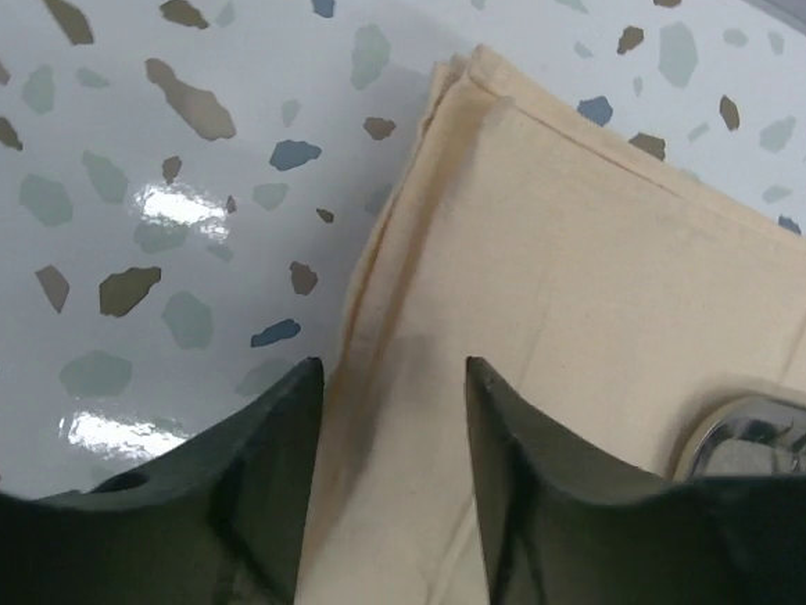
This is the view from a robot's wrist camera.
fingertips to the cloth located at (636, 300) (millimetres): 109
